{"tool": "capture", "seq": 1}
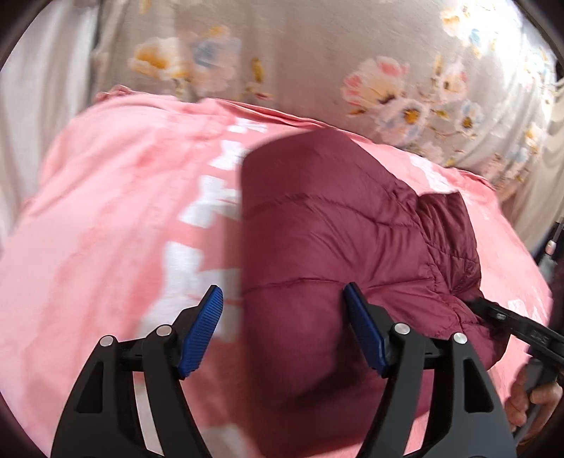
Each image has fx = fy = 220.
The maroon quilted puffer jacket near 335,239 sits 14 centimeters from the camera.
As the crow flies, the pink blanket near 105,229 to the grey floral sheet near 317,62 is 54 centimeters.
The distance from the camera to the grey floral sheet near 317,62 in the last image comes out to 41 centimeters.
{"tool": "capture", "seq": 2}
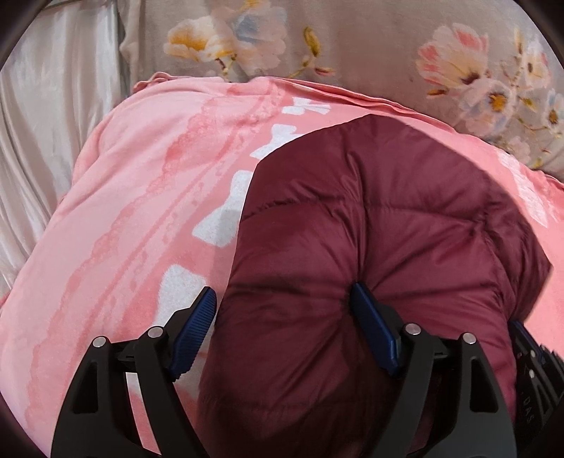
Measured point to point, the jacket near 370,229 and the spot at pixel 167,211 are 22 centimeters apart.
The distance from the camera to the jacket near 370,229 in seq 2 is 11 centimeters.
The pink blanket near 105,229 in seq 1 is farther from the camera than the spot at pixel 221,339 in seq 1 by 6 centimeters.
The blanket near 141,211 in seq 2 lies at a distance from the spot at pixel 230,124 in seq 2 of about 20 centimeters.
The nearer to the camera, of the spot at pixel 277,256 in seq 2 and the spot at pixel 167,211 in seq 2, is the spot at pixel 277,256 in seq 2.
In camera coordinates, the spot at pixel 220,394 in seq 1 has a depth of 11 centimeters.
